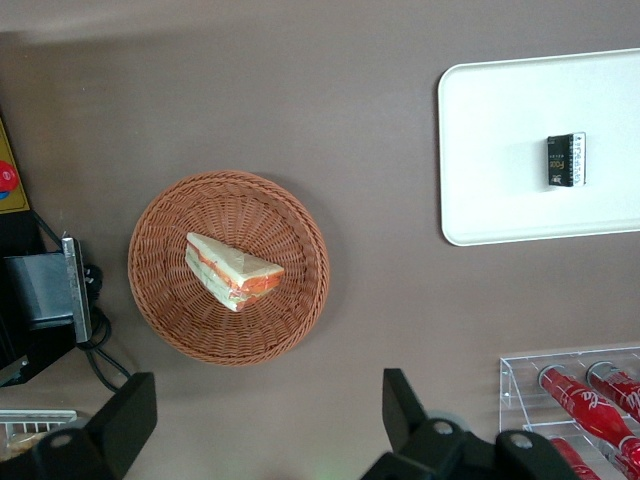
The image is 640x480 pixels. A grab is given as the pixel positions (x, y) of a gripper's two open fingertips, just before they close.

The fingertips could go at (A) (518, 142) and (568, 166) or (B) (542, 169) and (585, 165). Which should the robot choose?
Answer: B

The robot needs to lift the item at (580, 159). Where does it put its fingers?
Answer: [[562, 190], [565, 129]]

